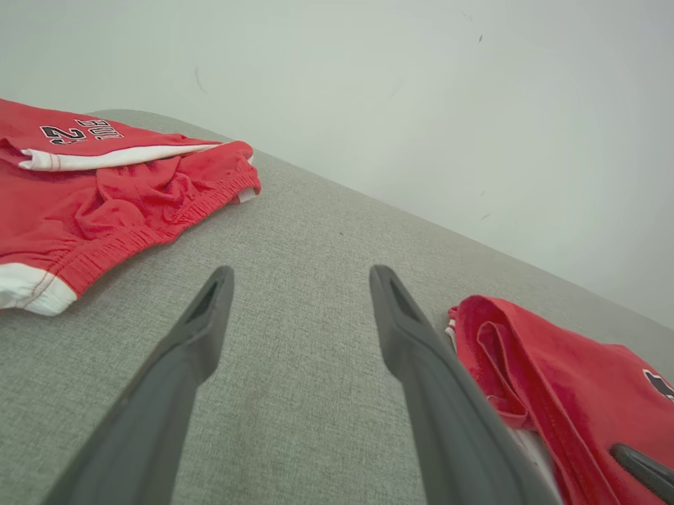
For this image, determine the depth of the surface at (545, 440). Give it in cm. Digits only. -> 19.2
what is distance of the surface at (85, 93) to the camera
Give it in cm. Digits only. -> 53.6
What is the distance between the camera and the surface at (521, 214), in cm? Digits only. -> 66.2
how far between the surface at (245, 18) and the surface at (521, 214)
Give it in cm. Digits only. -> 57.6
